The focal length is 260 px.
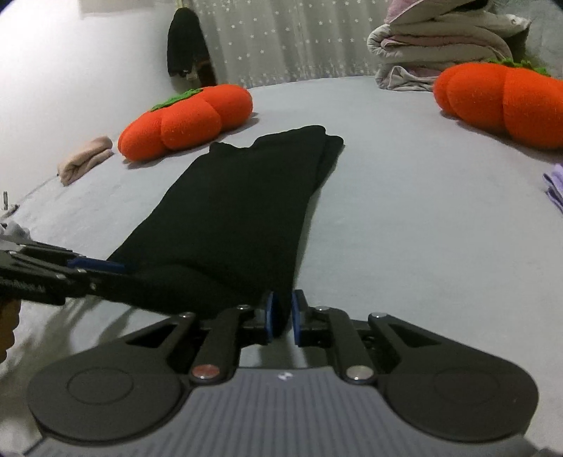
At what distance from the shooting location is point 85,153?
66.0 centimetres

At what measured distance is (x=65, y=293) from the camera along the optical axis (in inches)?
4.82

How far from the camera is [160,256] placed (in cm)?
21.3

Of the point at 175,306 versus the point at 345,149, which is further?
the point at 345,149

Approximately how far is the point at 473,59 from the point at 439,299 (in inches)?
33.86

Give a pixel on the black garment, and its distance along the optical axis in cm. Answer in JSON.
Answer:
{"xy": [232, 211], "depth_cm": 24.4}

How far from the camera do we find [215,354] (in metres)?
0.065

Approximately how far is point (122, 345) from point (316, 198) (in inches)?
8.66

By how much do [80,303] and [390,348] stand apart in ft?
0.865

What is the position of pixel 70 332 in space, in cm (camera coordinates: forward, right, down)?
(16.3, -19.1, 8.9)

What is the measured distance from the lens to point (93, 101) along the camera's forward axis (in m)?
1.442

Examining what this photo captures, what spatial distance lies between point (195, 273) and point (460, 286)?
185 mm

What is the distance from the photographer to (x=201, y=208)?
259 millimetres

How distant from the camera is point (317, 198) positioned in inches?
10.07

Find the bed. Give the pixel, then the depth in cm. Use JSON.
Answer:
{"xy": [405, 229], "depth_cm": 19.4}

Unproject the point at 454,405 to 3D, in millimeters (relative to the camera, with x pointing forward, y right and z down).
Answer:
(38, 37, 37)

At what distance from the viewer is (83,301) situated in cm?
19.3

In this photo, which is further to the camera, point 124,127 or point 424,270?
point 124,127
